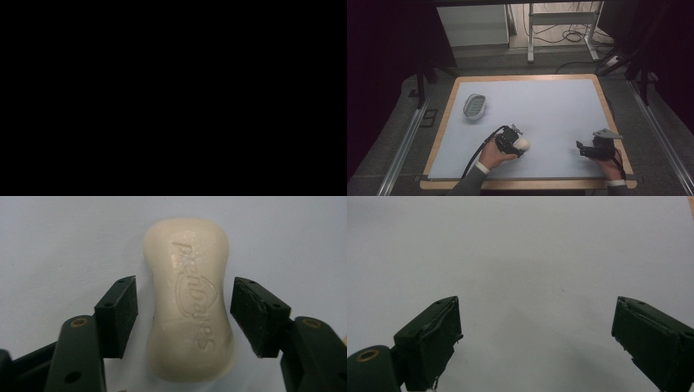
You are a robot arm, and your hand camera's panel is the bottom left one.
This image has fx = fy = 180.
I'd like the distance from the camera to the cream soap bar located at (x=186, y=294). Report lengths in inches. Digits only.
3.6
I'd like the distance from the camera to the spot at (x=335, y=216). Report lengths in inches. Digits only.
5.7
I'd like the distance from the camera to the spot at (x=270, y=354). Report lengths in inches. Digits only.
3.1
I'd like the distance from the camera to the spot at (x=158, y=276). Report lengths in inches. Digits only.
3.8
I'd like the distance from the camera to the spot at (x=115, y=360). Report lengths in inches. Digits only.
4.5
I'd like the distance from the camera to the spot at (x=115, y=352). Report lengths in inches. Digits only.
3.0
